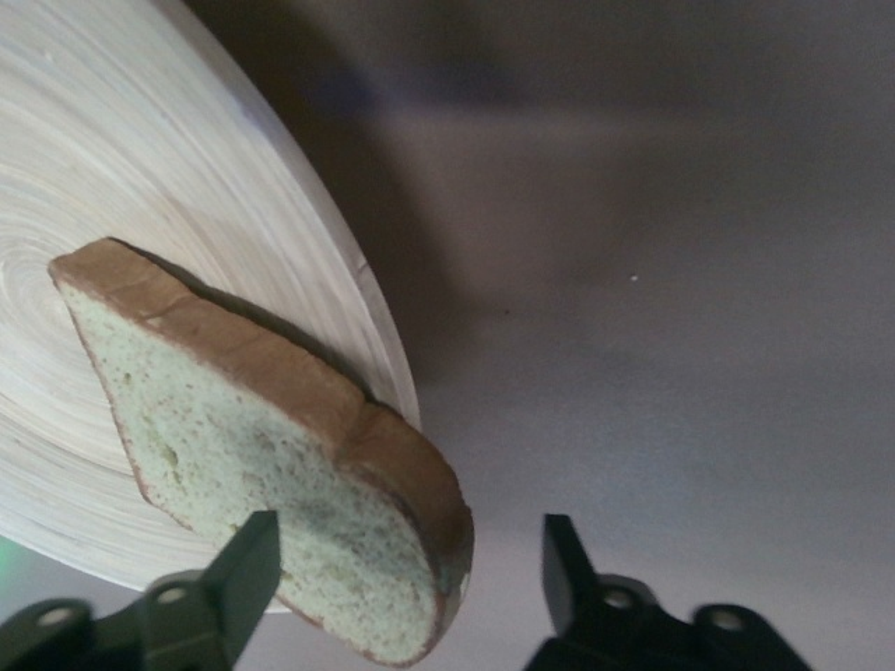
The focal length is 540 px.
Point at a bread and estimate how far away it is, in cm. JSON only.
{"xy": [238, 425], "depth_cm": 14.4}
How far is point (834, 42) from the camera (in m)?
0.103
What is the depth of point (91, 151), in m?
0.152
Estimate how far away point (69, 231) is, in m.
0.179
